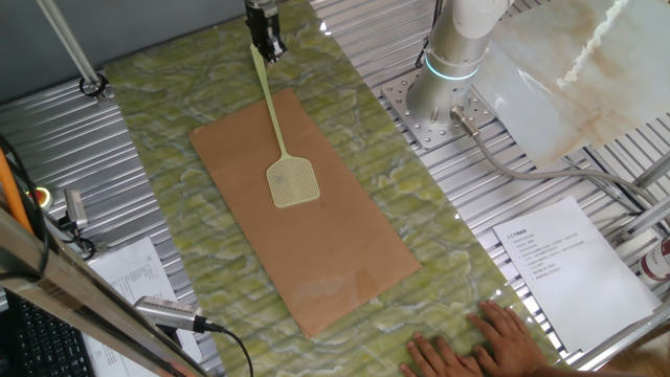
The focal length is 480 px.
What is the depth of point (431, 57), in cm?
107.8
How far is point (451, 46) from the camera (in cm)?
101.1
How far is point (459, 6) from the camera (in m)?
0.908
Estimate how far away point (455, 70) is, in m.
1.064
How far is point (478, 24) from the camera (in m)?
0.946
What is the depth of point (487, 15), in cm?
92.5
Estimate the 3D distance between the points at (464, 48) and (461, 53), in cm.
1.6
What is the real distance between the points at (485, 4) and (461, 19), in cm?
5.2
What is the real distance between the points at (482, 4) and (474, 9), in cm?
1.6
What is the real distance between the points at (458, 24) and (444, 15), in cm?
4.6
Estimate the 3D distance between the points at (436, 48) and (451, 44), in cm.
4.9
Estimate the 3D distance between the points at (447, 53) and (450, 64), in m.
0.028
